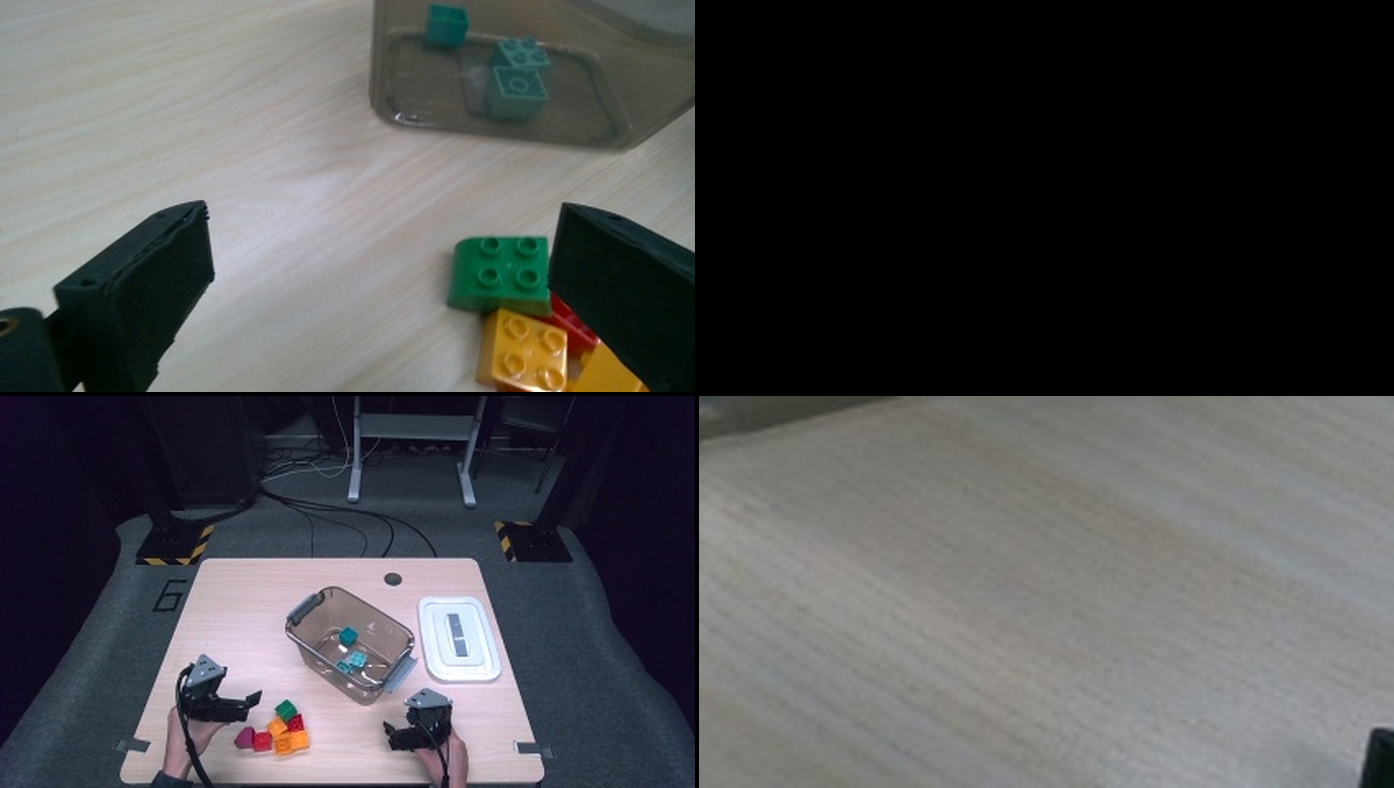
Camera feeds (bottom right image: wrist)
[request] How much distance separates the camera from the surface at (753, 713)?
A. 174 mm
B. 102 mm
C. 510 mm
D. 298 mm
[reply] B
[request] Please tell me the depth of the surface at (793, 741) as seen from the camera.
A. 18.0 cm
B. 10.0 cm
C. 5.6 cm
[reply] B
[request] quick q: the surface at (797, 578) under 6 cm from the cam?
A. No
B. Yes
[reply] A
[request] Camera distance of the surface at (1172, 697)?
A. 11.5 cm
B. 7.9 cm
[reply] A
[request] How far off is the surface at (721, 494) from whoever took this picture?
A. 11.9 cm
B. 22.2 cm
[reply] A
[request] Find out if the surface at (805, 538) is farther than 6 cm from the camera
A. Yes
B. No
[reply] A
